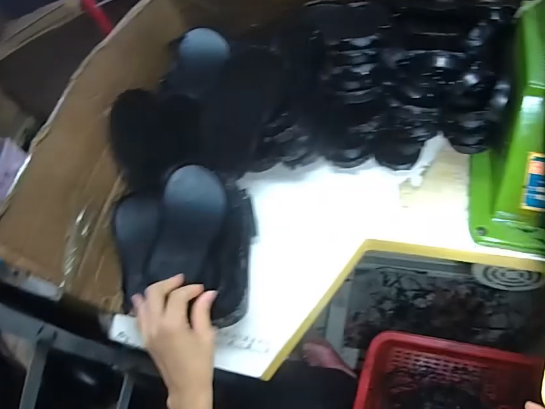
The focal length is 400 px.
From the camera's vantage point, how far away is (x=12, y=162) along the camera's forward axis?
0.760m

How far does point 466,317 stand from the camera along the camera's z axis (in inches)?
44.91

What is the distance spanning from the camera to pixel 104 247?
0.584 m

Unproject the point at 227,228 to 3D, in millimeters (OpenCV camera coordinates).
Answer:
(-58, 30, 515)

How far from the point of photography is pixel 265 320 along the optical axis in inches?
19.65

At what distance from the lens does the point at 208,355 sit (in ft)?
1.262

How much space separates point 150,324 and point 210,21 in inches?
22.57

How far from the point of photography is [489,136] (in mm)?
487

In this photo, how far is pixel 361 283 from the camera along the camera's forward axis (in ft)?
4.241

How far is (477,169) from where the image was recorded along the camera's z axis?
0.507 m

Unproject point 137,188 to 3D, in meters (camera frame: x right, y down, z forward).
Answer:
(-0.201, -0.030, 0.573)

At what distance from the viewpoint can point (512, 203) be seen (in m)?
0.432

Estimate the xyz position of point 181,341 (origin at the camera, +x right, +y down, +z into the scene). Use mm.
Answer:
(-91, 129, 364)
